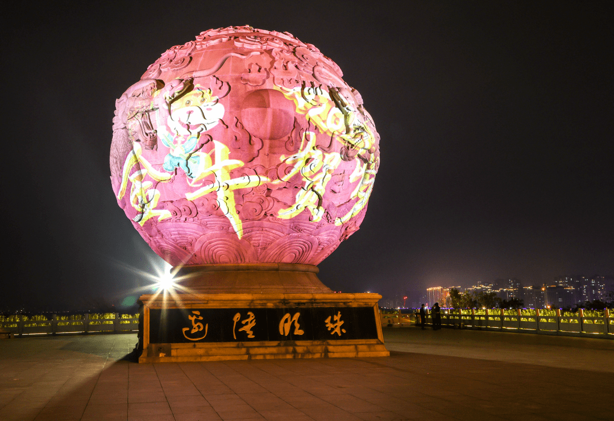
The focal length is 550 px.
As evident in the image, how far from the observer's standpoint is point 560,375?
24.0 feet

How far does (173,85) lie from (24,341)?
376 inches

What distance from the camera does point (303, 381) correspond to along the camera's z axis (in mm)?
6840

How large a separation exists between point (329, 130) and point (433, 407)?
687 cm

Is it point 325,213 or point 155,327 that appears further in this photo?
point 325,213

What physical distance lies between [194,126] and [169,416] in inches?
262

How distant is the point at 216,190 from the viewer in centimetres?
1047

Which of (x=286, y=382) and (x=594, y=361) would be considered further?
(x=594, y=361)

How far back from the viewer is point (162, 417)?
482 cm

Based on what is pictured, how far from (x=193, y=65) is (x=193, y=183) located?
8.28 ft

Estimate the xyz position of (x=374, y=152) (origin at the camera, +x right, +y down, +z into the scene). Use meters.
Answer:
(1.53, -1.30, 12.37)

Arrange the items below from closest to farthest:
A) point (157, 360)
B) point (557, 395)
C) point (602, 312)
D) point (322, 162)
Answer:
point (557, 395)
point (157, 360)
point (322, 162)
point (602, 312)

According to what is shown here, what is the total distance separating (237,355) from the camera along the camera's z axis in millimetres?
9484

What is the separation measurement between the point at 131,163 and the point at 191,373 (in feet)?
17.0

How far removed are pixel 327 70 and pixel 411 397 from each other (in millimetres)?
7906

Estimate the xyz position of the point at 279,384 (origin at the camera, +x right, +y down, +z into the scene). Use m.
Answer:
(-0.32, 2.09, 6.57)

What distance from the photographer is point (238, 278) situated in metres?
11.0

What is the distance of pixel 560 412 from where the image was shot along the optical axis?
195 inches

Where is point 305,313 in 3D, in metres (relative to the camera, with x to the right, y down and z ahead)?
(-0.04, 1.90, 10.14)

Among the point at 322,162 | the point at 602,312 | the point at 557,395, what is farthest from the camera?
the point at 602,312

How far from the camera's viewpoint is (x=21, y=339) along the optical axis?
56.1 feet

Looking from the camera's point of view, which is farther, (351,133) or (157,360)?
(351,133)

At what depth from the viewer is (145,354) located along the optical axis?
9.20 metres
